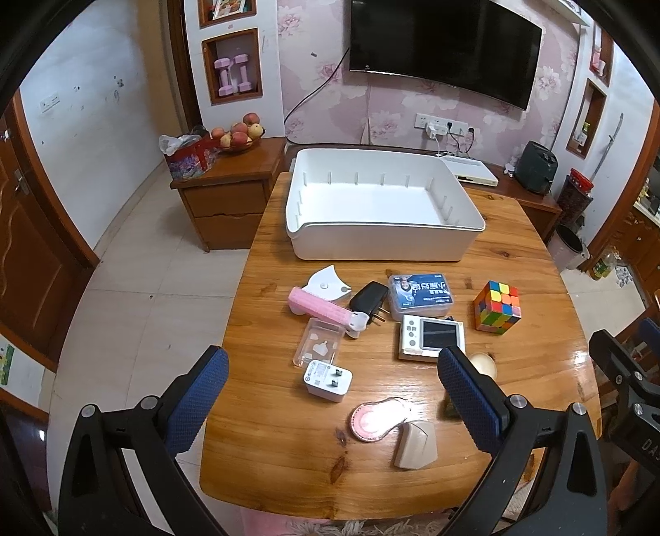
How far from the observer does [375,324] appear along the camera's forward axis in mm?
326

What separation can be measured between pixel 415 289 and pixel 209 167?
99.1cm

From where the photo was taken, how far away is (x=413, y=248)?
362 millimetres

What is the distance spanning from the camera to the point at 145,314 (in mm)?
1020

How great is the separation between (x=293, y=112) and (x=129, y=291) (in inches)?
52.58

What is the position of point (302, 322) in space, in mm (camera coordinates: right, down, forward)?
(-37, 61, 327)

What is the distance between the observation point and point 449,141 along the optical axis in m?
1.198

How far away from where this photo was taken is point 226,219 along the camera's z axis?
3.554 feet

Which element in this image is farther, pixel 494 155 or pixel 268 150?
pixel 494 155

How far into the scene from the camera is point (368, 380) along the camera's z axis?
0.280m

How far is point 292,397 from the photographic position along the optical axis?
26.6 centimetres

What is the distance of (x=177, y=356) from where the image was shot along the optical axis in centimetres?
90.5

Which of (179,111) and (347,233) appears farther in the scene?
(179,111)

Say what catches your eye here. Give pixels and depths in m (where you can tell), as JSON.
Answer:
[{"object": "pink tag", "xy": [377, 419], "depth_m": 0.237}, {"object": "pink brush", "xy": [321, 309], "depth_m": 0.300}, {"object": "beige pouch", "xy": [414, 445], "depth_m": 0.210}, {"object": "white wedge", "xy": [326, 285], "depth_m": 0.340}, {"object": "white adapter", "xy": [328, 379], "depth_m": 0.231}, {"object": "clear case", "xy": [318, 342]}]

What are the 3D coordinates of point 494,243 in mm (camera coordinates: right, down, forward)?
(326, -63, 427)

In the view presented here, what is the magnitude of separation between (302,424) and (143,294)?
1292 millimetres

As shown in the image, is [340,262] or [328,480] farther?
[340,262]

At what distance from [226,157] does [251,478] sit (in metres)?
1.157
